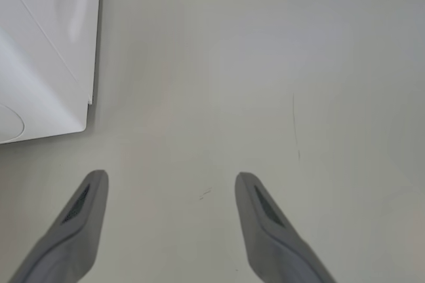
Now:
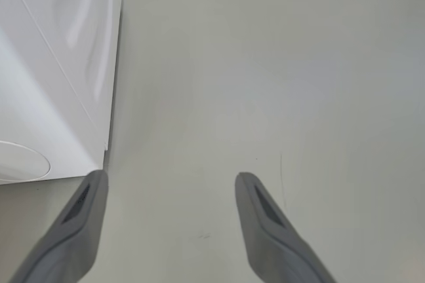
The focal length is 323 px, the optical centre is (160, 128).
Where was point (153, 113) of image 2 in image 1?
[144, 59]
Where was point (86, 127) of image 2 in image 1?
[62, 74]
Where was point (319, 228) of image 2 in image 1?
[339, 181]
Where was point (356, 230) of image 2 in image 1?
[384, 181]
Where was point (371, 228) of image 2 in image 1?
[401, 177]
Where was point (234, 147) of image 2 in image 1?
[238, 92]
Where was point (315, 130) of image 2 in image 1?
[333, 69]
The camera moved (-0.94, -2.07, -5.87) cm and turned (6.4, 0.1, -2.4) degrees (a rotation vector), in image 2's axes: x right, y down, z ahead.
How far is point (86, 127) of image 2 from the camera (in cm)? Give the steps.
Same point in image 1: (62, 74)
Lens distortion: small
With the camera's turn undone = (62, 74) rotated by (-6.4, -0.1, 2.4) degrees = (64, 107)
Shift in x = 64 - 86 = -22 px
Pixels from centre = 64 - 160 = -96 px
Depth = (focal length × move right - pixels from centre × move ahead) / shift = (323 × (-0.94) - (-96) × (-5.87)) / (-22) = (-303.62 - 563.52) / (-22) = -867.14 / (-22) = 39.4 cm
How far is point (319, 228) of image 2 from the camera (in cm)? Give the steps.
Same point in image 1: (339, 181)
Lens distortion: small
With the camera's turn undone = (339, 181) rotated by (-6.4, -0.1, 2.4) degrees = (340, 227)
Shift in x = 340 - 319 = 21 px
Pixels from centre = 340 - 160 = 180 px
Depth = (focal length × move right - pixels from centre × move ahead) / shift = (323 × (-0.94) - 180 × (-5.87)) / 21 = (-303.62 - (-1056.6)) / 21 = 752.98 / 21 = 35.9 cm
